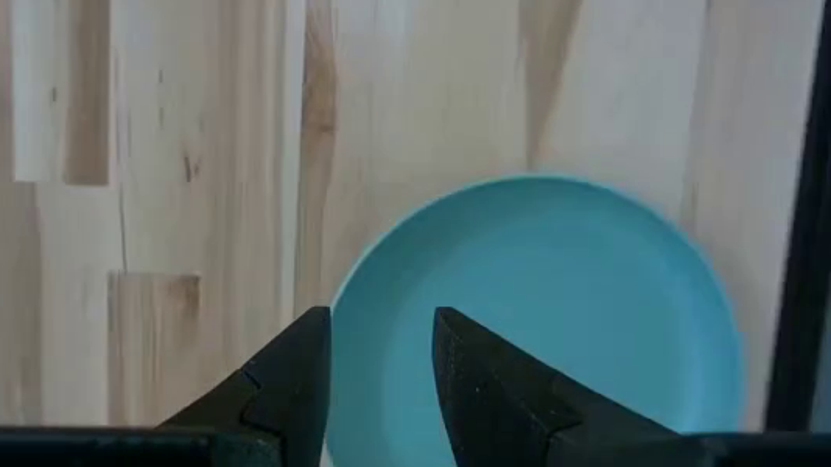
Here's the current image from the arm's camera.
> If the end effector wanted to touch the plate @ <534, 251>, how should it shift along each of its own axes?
right 3.1 in, down 1.1 in, forward 4.7 in
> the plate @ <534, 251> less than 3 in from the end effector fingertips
no
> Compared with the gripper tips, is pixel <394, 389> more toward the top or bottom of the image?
bottom
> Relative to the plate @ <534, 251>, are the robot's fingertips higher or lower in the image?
lower
